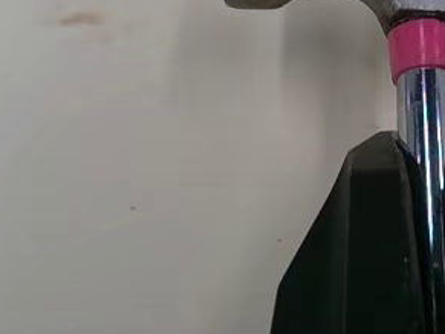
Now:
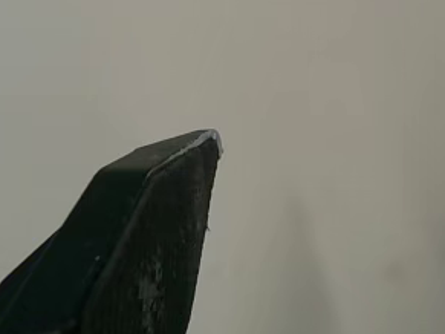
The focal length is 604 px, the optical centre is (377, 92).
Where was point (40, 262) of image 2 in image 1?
on the gripper
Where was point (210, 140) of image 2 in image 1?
on the gripper
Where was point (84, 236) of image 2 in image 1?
on the gripper
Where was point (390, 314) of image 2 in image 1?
out of view
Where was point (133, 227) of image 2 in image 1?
on the gripper
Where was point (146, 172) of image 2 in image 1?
on the gripper
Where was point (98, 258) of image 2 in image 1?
on the gripper
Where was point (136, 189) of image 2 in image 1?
on the gripper
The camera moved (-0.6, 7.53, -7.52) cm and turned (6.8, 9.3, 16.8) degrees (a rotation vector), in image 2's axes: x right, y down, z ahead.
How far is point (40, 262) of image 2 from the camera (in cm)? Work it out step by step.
Match in image 1: it moves with the camera, so can't triangulate
Estimated depth: about 6.0 cm
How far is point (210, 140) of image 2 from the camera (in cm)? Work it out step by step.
Match in image 1: it moves with the camera, so can't triangulate
Estimated depth: about 9.9 cm
